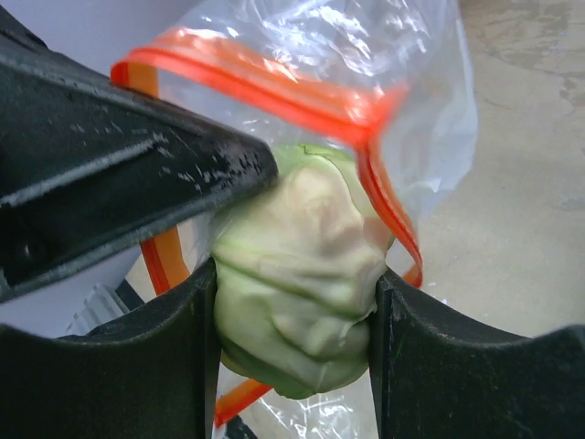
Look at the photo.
Q: How far back from the lens is point (371, 360)? A rough figure will do.
A: 121 mm
Q: Give me the depth of point (101, 361). A rough figure will do.
A: 49 mm
Q: Give me the depth of point (150, 339). A rough figure will do.
A: 66 mm
Q: Judging from the image, how far is point (466, 27) from point (101, 361)? A rough figure will do.
A: 585 mm
Q: Distance of point (160, 300) from the lens? A rough figure will do.
A: 96 mm
Q: Distance from camera to point (566, 89): does it exceed 1000 mm?
A: nope
Q: What is the distance between the camera and point (466, 27)? A rough figure will do.
A: 487 mm
Q: Estimate the camera's range to point (159, 217). A rough figure will do.
A: 105 mm
